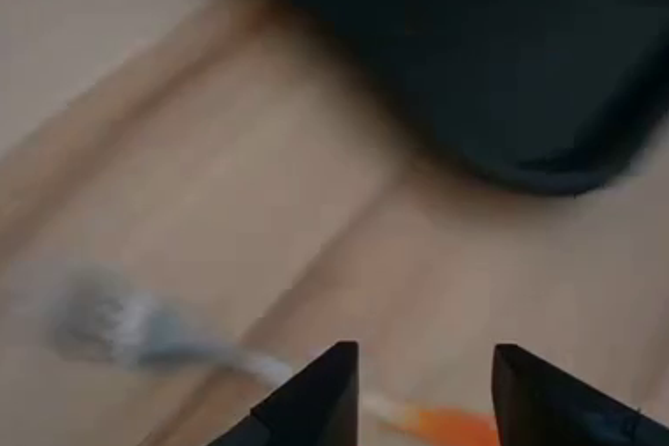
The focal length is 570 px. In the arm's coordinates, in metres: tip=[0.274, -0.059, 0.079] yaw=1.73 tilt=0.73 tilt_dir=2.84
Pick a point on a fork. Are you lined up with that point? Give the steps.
Fork: pixel (131, 332)
Spot straight below the gripper: (307, 406)
Gap right in the image ≈ -0.058 m
Gap up in the image ≈ 0.022 m
Image right, in the arm's axes = (cos(yaw), sin(yaw)) = (cos(1.73), sin(1.73)) = (-0.159, 0.987)
Image up, in the arm's axes = (-sin(yaw), cos(yaw)) = (-0.987, -0.159)
Move = gap right × image right + gap up × image up = -0.058 × (-0.159, 0.987) + 0.022 × (-0.987, -0.159) = (-0.012, -0.061) m
Goal = tip + move = (0.274, -0.059) + (-0.012, -0.061) = (0.262, -0.120) m
Length of the move = √((-0.012)² + (-0.061)²) = 0.062 m
Lined up (within 0.02 m)? 0.062 ≥ 0.02, so no
